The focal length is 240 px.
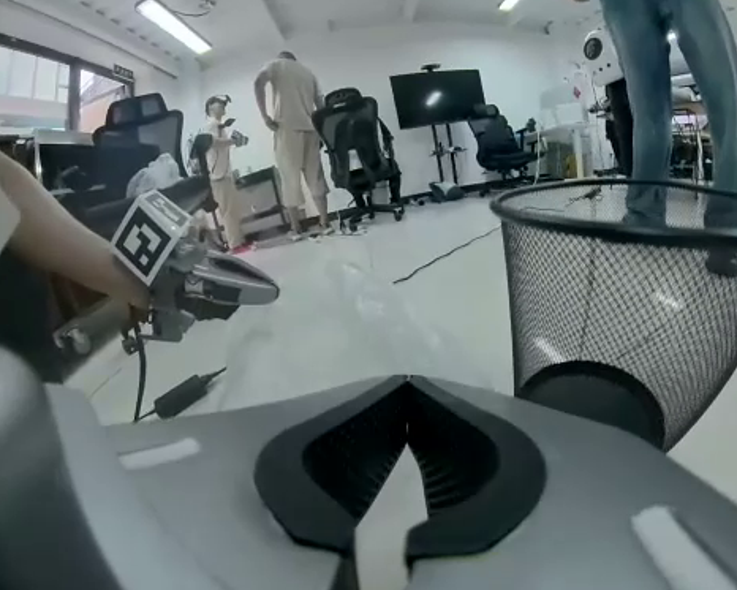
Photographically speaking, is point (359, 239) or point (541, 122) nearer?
point (359, 239)

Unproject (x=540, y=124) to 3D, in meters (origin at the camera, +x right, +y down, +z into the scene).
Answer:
(2.225, -2.263, 2.159)

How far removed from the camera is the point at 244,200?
9.690ft

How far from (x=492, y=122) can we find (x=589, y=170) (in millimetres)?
1597

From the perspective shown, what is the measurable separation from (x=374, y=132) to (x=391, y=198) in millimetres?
1033

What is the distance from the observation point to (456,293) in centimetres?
60.5

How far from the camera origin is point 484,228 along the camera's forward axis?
1095mm

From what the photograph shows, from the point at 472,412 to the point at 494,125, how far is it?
11.158ft

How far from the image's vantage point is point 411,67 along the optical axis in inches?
92.52

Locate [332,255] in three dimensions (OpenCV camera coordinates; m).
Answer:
(-0.201, -0.217, 1.319)

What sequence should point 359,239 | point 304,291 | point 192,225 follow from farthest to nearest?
point 359,239
point 304,291
point 192,225

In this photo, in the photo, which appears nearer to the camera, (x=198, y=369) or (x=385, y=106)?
(x=198, y=369)

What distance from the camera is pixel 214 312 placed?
0.305 metres

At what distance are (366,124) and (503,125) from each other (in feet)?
6.809

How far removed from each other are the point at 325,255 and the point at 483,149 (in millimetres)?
2336

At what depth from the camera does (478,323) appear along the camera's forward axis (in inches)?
18.40

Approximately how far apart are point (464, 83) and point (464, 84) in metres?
0.023

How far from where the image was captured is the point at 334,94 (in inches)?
56.08

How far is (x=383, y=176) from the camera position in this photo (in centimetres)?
176.2

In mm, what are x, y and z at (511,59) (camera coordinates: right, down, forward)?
(2038, -3567, 2148)

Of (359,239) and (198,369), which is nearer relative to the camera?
(198,369)

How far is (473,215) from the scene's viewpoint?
1457mm

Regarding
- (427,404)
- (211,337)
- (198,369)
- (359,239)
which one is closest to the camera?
(427,404)
